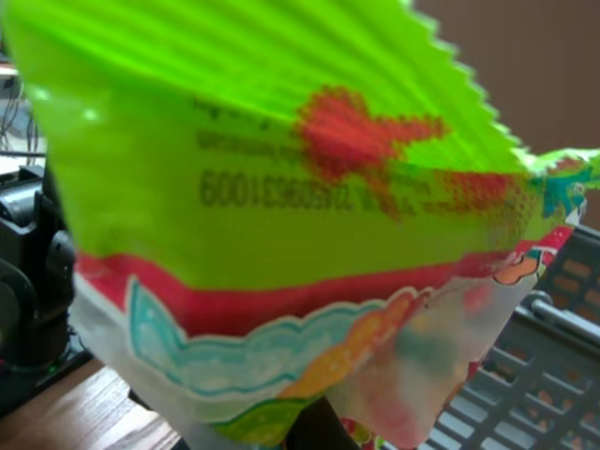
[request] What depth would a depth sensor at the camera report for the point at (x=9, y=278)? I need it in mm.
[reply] 318 mm from the camera.
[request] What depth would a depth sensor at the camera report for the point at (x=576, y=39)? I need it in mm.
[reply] 588 mm from the camera.
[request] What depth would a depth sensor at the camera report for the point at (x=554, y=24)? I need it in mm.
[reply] 592 mm from the camera.
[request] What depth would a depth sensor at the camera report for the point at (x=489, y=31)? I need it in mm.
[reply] 622 mm from the camera.
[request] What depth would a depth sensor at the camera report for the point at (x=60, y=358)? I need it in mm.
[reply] 406 mm from the camera.
